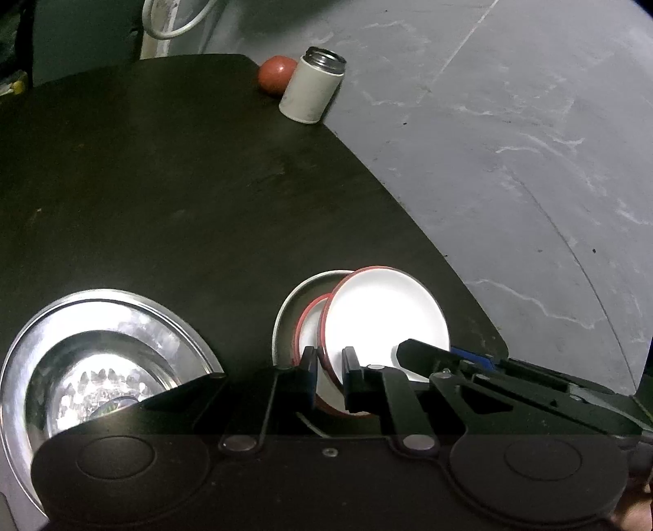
Give me the range from the camera to point <381, 326>. (in inches)
Answer:
7.2 in.
what is distance of the shallow steel dish at pixel <286, 311> to the camera
(in inches)
Answer:
9.6 in.
What distance is the red ball-like fruit at pixel <276, 76> from the camera at? (in inches)
Answer:
14.4 in.
depth from camera for point <389, 276>
(in inches)
Answer:
7.2 in.
What depth does the camera see the open-topped white can at pixel <312, 88> at? (in inches)
Answer:
13.8 in.
What depth would a depth sensor at the camera report for point <359, 91>? (in inches)
Answer:
14.3 in.
Check if point <165, 89> is closer to camera than the black table at pixel <163, 184>. Answer yes or no.
Answer:
No.
Could you estimate how far point <269, 180> is from the camera? (in inches)
Answer:
12.1 in.
